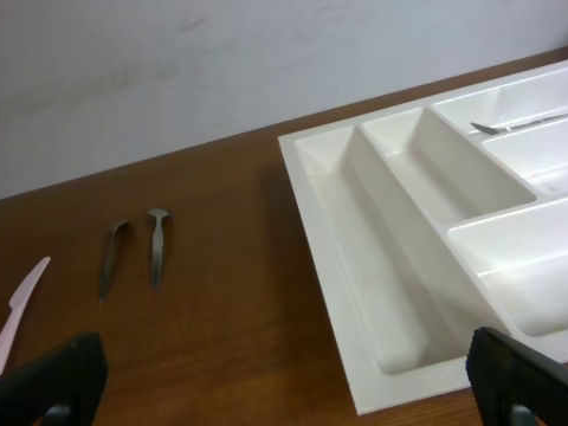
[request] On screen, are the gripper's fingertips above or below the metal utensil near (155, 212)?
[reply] Below
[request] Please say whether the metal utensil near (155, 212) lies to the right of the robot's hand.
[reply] No
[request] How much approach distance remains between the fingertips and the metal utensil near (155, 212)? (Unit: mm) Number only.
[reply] 357
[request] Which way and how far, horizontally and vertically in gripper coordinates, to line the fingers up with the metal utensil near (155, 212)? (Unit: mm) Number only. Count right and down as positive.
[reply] -167, 135
